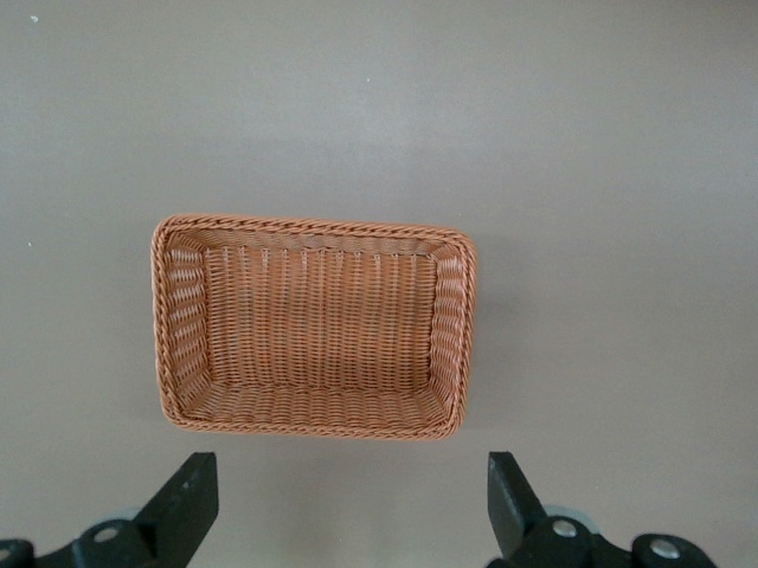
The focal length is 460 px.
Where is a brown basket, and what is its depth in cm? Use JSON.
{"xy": [301, 326], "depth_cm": 54.6}
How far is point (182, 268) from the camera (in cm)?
50.2
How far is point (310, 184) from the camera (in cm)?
52.0
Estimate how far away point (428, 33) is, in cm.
49.4
